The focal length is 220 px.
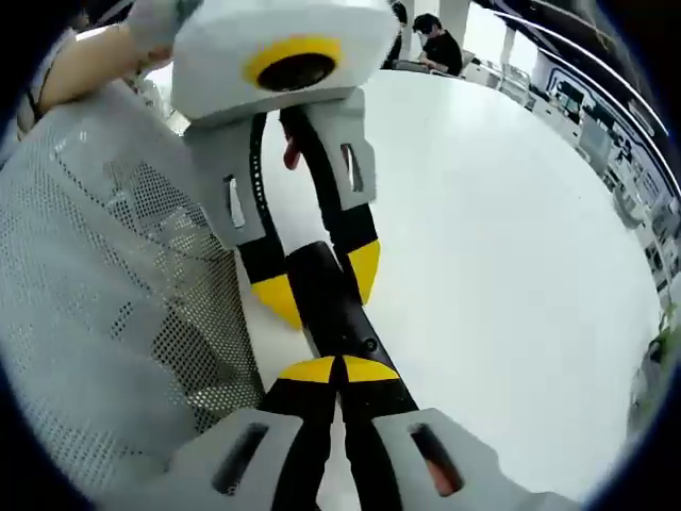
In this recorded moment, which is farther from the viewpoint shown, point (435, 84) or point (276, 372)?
point (435, 84)

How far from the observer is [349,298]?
145mm

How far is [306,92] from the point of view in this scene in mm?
71

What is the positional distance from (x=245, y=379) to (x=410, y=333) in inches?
4.95

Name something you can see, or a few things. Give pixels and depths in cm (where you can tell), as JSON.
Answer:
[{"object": "mesh garment", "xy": [106, 319]}, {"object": "remote control", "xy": [330, 298], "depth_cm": 14.4}]

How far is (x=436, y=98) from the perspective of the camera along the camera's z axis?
1.361 ft

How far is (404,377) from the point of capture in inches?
5.20

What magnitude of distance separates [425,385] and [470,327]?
0.059 metres

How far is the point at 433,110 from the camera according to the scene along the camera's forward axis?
0.363 m

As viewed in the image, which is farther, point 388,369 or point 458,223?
point 458,223

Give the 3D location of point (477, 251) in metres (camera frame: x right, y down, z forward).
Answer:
(0.132, -0.004, 0.184)

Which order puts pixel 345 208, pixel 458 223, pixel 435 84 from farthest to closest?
pixel 435 84
pixel 458 223
pixel 345 208

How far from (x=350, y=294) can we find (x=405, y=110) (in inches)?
15.24

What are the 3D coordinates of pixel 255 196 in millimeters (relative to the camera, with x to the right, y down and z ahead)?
(-41, -29, 103)

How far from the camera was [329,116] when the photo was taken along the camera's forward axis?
93 mm

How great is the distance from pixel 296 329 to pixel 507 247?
216 mm

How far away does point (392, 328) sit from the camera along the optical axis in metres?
0.152

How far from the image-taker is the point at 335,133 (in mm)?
98
